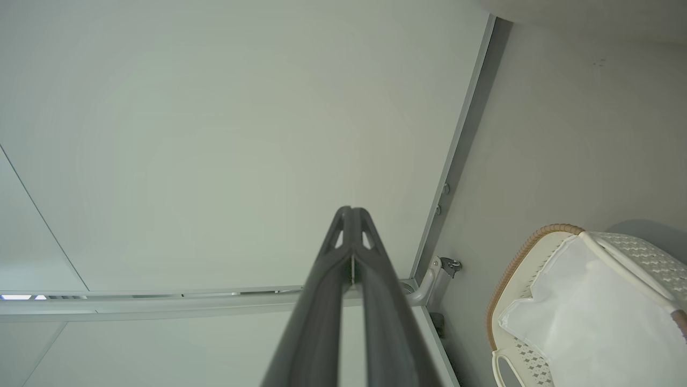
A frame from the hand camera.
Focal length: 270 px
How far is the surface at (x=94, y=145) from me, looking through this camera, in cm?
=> 62.6 centimeters.
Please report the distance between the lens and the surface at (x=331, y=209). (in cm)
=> 85.1 centimeters.
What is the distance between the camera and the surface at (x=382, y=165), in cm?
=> 78.8 centimeters.
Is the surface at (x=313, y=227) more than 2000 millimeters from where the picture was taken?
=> No.
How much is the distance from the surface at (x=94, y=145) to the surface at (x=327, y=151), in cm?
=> 58.6 centimeters.
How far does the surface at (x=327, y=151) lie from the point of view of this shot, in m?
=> 0.745 meters.
